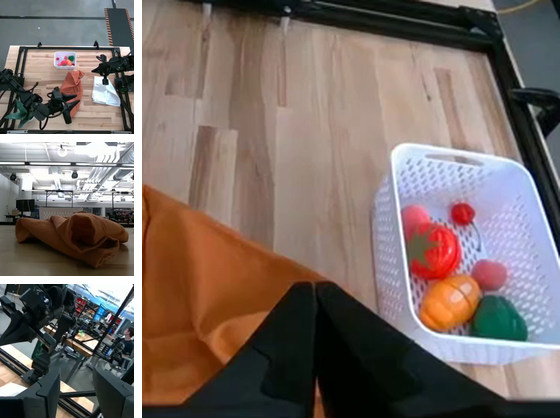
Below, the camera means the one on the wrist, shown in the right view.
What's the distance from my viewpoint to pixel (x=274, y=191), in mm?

About 513 millimetres from the camera.

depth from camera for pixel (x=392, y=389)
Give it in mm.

63 millimetres, roughly.

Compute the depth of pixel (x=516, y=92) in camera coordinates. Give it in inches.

I'd say 27.6 inches.

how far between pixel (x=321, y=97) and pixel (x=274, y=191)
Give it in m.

Roughly 0.161 metres in a straight line.

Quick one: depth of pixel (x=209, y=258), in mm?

410 millimetres, roughly.

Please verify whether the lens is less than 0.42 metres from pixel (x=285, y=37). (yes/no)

no

